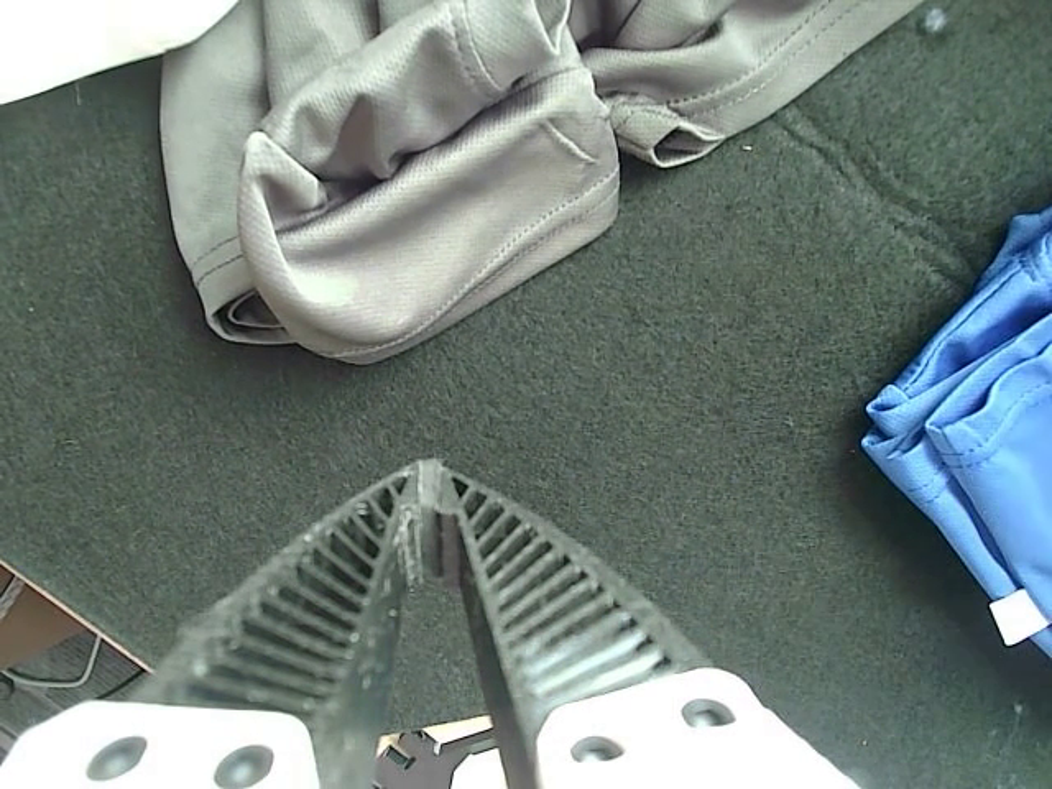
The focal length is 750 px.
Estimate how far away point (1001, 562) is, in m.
0.24
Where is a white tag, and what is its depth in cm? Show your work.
Position in the image: (1016, 617)
Endpoints: (1011, 595), (1030, 637)
Span in the image = sqrt((1030 - 1011)**2 + (637 - 595)**2) = 46 px
True span ~ 1.5 cm
Depth = focal length * true span / span in the image = 750 * 1.5 / 46 = 24.5 cm
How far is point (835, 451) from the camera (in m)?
0.25
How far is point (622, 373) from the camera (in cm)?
25.1
